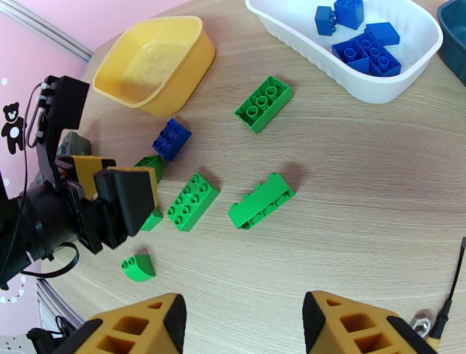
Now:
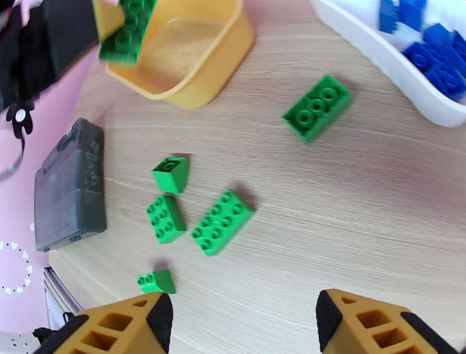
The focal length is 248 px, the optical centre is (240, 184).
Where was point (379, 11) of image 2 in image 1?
[315, 18]
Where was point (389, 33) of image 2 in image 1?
[328, 35]
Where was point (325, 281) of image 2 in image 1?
[281, 247]
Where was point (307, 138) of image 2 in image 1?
[254, 128]
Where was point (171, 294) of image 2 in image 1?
[151, 278]
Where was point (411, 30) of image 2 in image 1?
[348, 29]
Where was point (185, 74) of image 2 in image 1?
[158, 86]
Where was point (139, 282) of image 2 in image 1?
[123, 266]
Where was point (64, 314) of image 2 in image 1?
[57, 318]
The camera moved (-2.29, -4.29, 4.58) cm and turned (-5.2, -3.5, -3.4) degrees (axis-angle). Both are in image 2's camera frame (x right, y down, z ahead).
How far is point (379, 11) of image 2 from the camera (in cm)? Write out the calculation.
In image 1: (315, 18)
Lens distortion: too large to triangulate
Estimated depth ≈ 17.0 cm
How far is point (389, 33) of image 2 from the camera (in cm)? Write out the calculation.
In image 1: (328, 35)
Lens distortion: too large to triangulate
Estimated depth ≈ 19.1 cm
